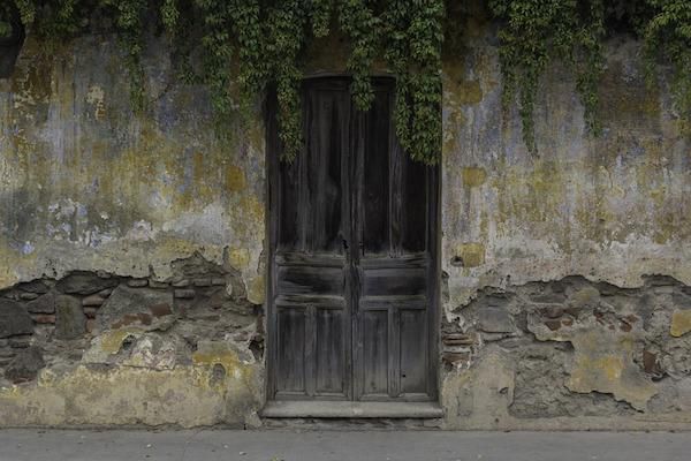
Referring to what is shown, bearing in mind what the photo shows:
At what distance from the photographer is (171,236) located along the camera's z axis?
5.96 m

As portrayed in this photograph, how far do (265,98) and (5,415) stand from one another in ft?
9.58

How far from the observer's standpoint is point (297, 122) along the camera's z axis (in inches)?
221

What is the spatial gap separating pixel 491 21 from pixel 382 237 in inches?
68.4

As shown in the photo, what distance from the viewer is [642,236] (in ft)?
19.4

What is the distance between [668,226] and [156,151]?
3.67 m

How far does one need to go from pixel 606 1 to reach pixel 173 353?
388 cm

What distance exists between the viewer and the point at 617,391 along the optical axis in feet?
19.4

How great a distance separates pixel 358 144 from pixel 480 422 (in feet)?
7.22

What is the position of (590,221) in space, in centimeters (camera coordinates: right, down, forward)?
(173, -6, 592)

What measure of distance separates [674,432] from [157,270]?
382cm

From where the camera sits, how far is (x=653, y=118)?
5.89m

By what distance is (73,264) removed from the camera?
234 inches

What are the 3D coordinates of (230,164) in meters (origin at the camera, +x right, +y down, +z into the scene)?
(-0.82, -0.47, 5.96)

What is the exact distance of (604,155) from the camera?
591 cm

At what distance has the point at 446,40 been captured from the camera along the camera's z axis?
5805 millimetres

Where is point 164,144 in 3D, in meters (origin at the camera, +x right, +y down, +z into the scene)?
(-1.29, -0.61, 5.94)

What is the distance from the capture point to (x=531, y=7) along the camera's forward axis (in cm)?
542
